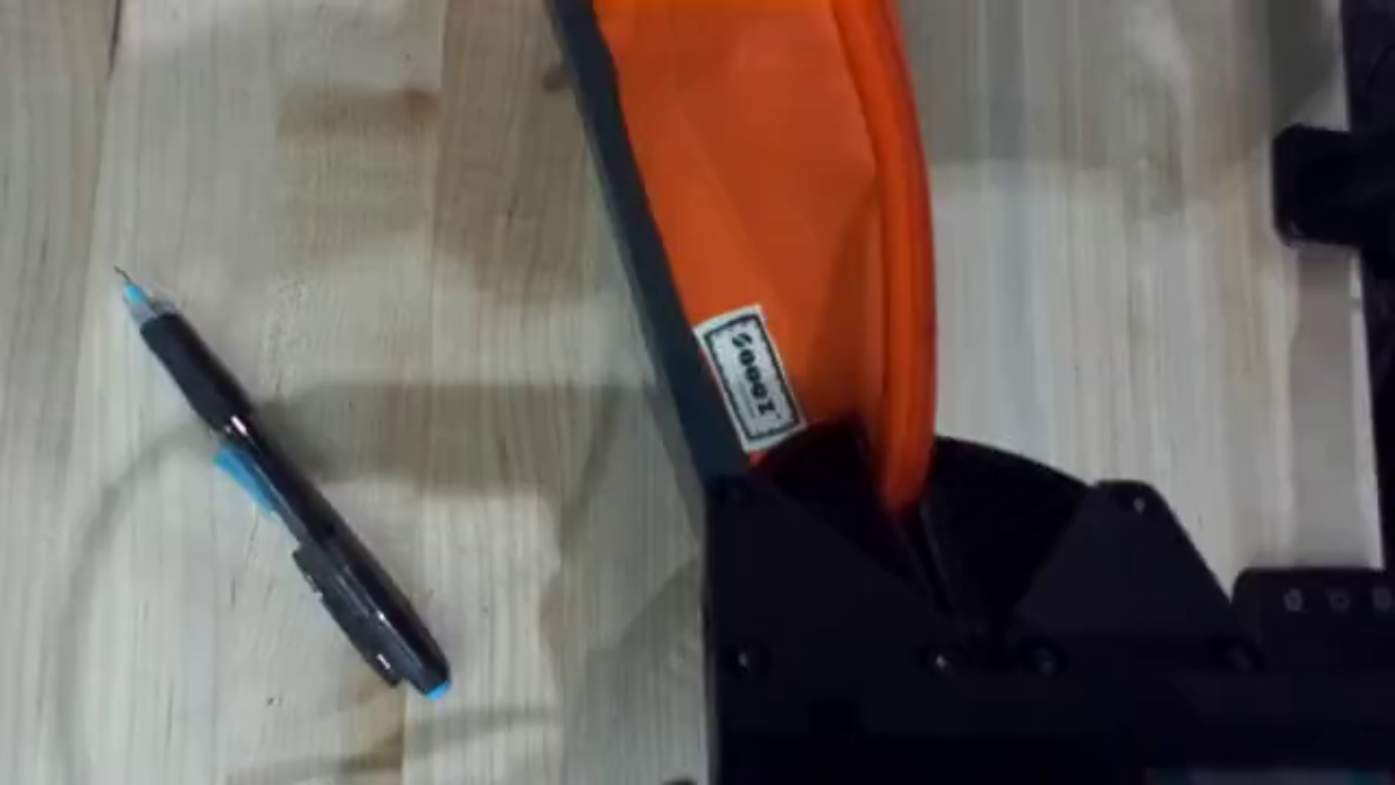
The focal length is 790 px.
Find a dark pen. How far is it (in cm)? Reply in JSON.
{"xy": [360, 596], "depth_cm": 21.8}
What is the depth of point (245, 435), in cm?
22.0
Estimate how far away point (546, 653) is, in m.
0.24
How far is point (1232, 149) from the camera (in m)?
0.32
